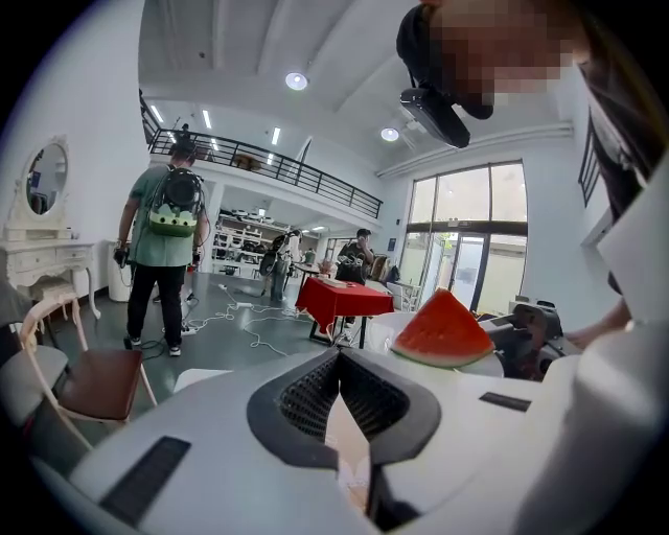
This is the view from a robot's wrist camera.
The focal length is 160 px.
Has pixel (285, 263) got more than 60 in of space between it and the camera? Yes
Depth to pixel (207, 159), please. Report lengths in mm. Around 3069 mm
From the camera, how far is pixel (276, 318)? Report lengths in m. Around 2.204 m
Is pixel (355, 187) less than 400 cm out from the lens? No
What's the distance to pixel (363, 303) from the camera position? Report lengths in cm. Around 141.9 cm
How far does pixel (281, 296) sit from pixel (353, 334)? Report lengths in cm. Around 162.2 cm
